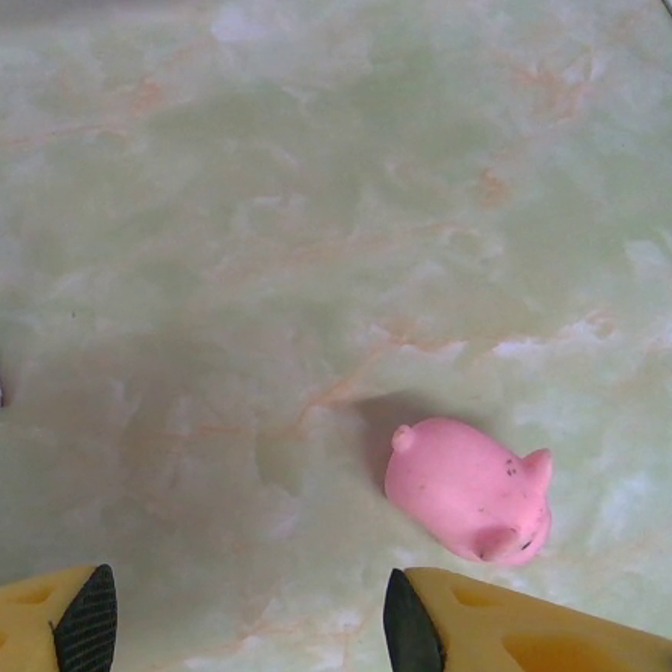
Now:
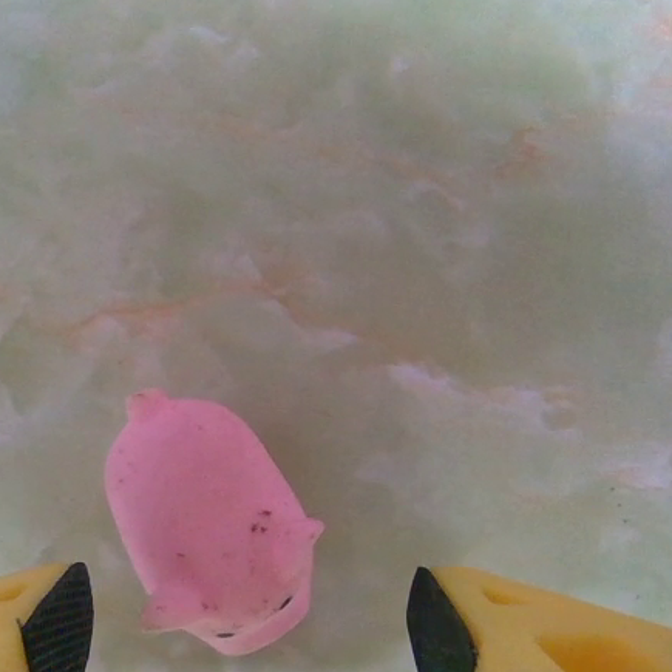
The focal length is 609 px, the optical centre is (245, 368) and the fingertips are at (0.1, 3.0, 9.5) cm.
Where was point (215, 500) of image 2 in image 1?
[480, 469]
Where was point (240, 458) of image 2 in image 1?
[475, 438]
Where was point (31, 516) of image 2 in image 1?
[342, 557]
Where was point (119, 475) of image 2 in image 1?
[418, 484]
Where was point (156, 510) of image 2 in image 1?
[453, 493]
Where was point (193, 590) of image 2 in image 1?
[501, 525]
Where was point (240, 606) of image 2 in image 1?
[531, 520]
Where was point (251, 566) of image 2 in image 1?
[522, 494]
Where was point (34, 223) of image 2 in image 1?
[231, 370]
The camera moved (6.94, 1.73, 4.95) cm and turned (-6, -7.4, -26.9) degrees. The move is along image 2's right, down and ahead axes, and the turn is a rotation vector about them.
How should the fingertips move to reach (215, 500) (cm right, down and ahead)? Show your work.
In image 1: (480, 469)
Lens distortion: small
Corrected for the turn = (480, 469) rotated by (6, 7.4, 26.9) degrees = (506, 527)
Shift in x = 506 - 215 = 291 px
Pixels from centre = 506 - 245 = 261 px
Depth = (focal length · move right - pixels from centre · move ahead) / shift = (609 · 6.94 - 261 · 4.95) / 291 = (4226.46 - 1291.95) / 291 = 2934.51 / 291 = 10.1 cm
Right of the camera = (x - centre x) · depth / focal length = (215 - 245) · 10.1 / 609 = -0.5 cm
Down from the camera = (y - centre y) · depth / focal length = (500 - 368) · 10.1 / 609 = 2.2 cm
From the fingertips = (right, down, depth) - fingertips = (-0.5, 2.2, 10.1) - (0.1, 3.0, 9.5) = (-0.6, -0.8, 0.6) cm
If I closed now, would that point be between the fingertips? maybe
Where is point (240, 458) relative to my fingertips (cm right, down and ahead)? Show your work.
In image 1: (475, 438)
Lens distortion: small
Corrected for the turn = (475, 438) rotated by (6, 7.4, 26.9) degrees = (517, 497)
Shift in x = 517 - 240 = 277 px
Pixels from centre = 517 - 245 = 272 px
Depth = (focal length · move right - pixels from centre · move ahead) / shift = (609 · 6.94 - 272 · 4.95) / 277 = (4226.46 - 1346.4) / 277 = 2880.06 / 277 = 10.4 cm
Right of the camera = (x - centre x) · depth / focal length = (240 - 245) · 10.4 / 609 = -0.1 cm
Down from the camera = (y - centre y) · depth / focal length = (458 - 368) · 10.4 / 609 = 1.5 cm
From the fingertips = (right, down, depth) - fingertips = (-0.1, 1.5, 10.4) - (0.1, 3.0, 9.5) = (-0.2, -1.5, 0.9) cm
If I closed now, would that point be between the fingertips? maybe
